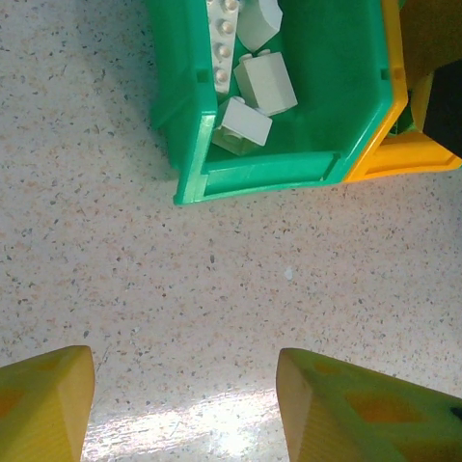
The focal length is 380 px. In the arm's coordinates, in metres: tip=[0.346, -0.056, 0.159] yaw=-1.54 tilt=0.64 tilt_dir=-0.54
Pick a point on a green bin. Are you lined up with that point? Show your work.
Green bin: at (330, 41)
Where the gripper would land if it went straight down: (96, 297)
Gap right in the image ≈ 0.133 m
Gap up in the image ≈ 0.159 m
Image right, in the arm's axes = (cos(yaw), sin(yaw)) = (cos(-1.54), sin(-1.54)) = (0.031, -1.000)
Image up, in the arm's axes = (-sin(yaw), cos(yaw)) = (1.000, 0.031)
Move = gap right × image right + gap up × image up = 0.133 × (0.031, -1.000) + 0.159 × (1.000, 0.031) = (0.163, -0.128) m
Target = tip + move = (0.346, -0.056) + (0.163, -0.128) = (0.509, -0.184) m
Length of the move = √(0.163² + (-0.128)²) = 0.207 m
Lined up (within 0.02 m)? 0.207 ≥ 0.02, so no
